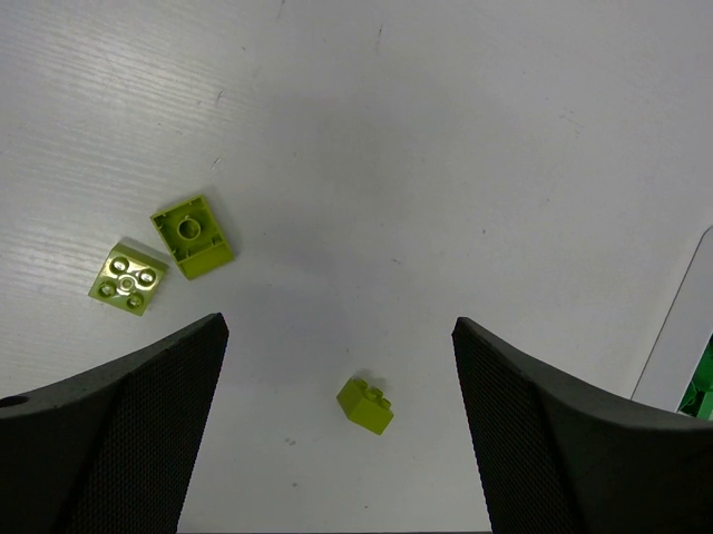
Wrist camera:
Operator: How far do the arm's fingertips sit from the small dark green lego near (x=189, y=230)?
A: 0.09 metres
B: 0.15 metres
C: 0.04 metres
D: 0.06 metres
Robot: B
Operator: What's the depth of the yellow-green lego near (x=364, y=405) in this frame?
A: 0.64 metres
B: 0.31 metres
Robot: B
Operator: Say whether the yellow-green lego near (x=364, y=405) is left of the gripper.
A: Yes
B: No
Robot: B
